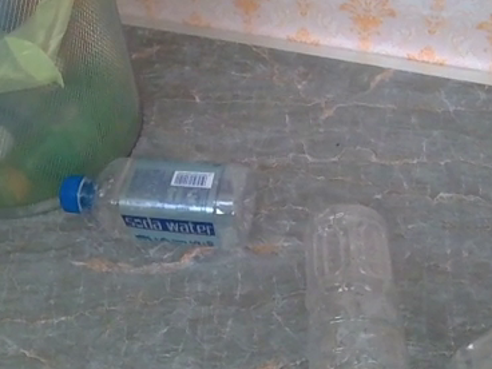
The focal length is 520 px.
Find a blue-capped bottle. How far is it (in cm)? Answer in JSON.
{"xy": [147, 199], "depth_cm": 40.3}
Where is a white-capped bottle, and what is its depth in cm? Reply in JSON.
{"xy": [358, 352], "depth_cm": 31.1}
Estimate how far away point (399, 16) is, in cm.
55.5
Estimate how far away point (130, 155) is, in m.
0.51
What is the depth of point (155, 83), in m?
0.58
